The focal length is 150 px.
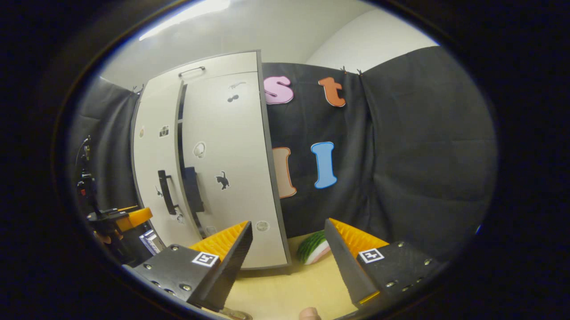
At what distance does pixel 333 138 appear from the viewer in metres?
0.862

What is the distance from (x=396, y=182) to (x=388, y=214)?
10.60 inches

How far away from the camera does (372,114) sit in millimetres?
835

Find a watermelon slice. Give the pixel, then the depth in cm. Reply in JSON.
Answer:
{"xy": [314, 246], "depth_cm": 60.2}

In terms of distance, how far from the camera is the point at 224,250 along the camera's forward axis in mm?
83

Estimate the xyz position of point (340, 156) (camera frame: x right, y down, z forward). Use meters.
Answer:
(0.357, -0.050, 0.878)

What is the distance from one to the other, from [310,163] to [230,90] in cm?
63.7

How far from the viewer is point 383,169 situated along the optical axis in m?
0.790

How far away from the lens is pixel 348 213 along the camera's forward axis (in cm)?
92.3

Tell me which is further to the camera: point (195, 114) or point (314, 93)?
point (314, 93)

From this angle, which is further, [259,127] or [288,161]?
[288,161]

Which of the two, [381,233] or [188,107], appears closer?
[188,107]

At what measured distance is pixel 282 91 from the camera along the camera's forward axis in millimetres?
797

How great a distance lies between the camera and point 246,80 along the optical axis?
40.3 centimetres

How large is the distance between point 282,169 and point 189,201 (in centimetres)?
56.6

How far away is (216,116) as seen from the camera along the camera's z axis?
380mm

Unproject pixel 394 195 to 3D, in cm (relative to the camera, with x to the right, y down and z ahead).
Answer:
(69.4, 23.4, 69.6)

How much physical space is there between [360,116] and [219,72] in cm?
89.4
